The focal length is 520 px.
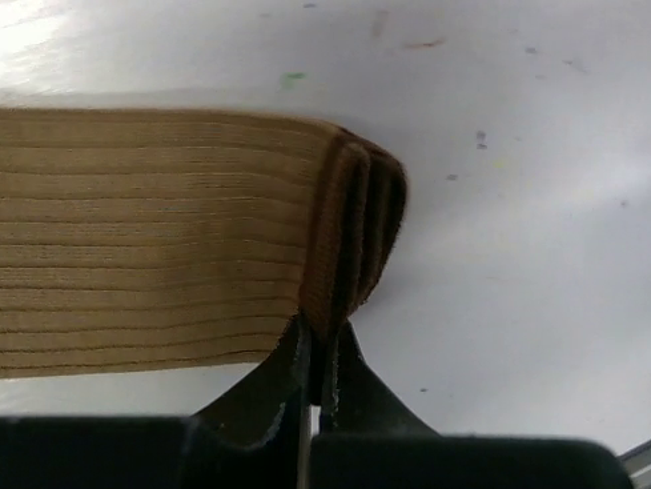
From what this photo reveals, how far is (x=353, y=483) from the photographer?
3.1 cm

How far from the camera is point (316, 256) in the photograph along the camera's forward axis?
13.8 cm

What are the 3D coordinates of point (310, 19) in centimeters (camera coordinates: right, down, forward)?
(-0.4, -6.4, 15.1)

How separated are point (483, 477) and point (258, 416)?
0.053m

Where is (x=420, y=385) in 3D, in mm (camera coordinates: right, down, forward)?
(37, 55, 200)

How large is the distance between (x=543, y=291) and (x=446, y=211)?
0.059 metres

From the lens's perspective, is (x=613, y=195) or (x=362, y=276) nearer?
(x=362, y=276)

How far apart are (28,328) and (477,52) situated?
6.22 inches

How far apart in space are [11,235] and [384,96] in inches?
4.42

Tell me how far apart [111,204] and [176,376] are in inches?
2.34

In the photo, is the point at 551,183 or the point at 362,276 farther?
the point at 551,183

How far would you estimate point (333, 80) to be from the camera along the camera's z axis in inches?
6.22

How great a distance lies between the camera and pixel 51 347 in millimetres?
149

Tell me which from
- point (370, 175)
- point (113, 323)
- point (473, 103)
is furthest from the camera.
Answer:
point (473, 103)

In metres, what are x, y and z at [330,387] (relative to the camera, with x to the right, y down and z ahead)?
(0.001, 0.026, 0.093)

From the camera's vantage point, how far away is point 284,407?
0.083 meters

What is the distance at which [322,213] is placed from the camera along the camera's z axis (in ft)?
0.451

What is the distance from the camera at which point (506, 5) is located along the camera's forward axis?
0.547 feet

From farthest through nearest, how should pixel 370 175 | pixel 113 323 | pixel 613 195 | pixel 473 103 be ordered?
pixel 613 195 → pixel 473 103 → pixel 113 323 → pixel 370 175

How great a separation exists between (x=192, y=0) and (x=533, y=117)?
11.7cm

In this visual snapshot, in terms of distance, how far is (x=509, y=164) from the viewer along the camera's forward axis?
0.184 meters

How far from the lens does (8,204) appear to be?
137mm

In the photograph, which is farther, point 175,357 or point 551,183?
point 551,183
